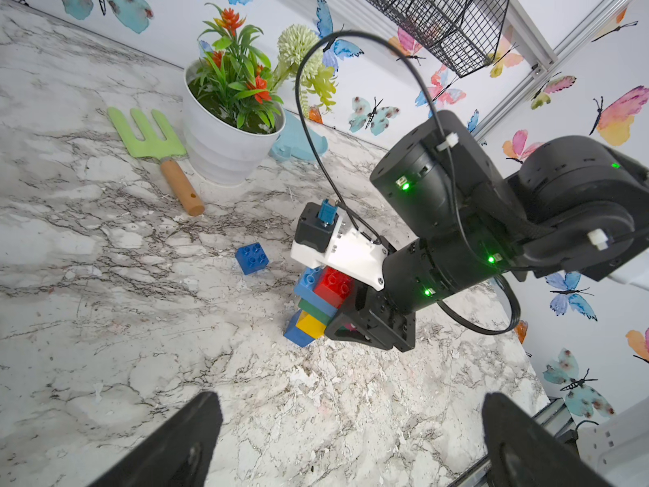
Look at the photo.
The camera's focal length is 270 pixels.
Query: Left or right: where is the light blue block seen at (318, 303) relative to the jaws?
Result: Left.
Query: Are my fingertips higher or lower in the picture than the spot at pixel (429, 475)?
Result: Higher.
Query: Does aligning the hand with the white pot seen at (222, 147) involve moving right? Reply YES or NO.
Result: NO.
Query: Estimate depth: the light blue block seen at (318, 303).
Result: 277 millimetres.
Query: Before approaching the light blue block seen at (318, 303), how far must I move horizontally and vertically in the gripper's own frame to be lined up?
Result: Left 31 millimetres; down 84 millimetres.
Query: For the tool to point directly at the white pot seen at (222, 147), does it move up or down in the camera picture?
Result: Up.
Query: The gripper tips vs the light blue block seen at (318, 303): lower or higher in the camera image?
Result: Lower.
